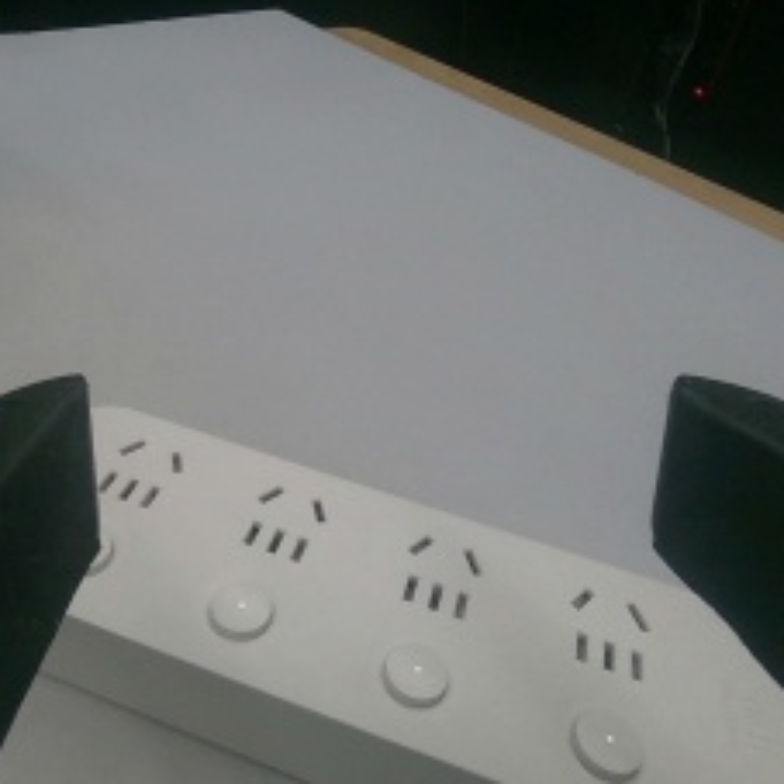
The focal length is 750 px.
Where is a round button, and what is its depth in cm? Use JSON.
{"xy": [416, 675], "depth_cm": 16.6}
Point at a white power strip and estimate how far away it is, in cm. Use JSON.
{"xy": [364, 637], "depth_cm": 17.4}
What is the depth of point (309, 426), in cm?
27.4
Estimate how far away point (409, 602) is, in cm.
18.2
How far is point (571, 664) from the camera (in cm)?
17.4
